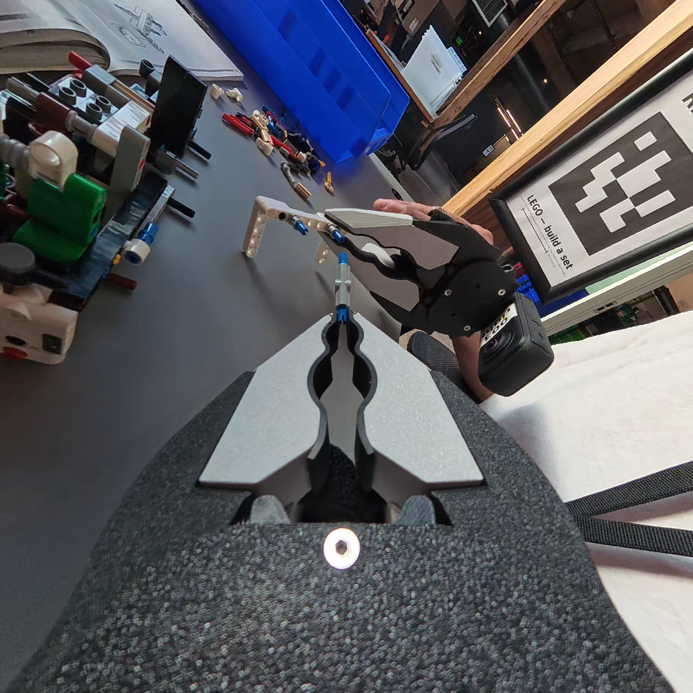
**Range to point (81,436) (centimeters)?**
10.4 cm.

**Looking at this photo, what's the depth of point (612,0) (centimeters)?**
404.8 cm.

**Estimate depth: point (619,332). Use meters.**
0.320 m.

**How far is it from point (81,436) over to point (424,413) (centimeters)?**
12.0 cm.

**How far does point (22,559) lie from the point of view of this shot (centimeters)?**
8.4 cm.

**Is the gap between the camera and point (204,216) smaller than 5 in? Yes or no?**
No.

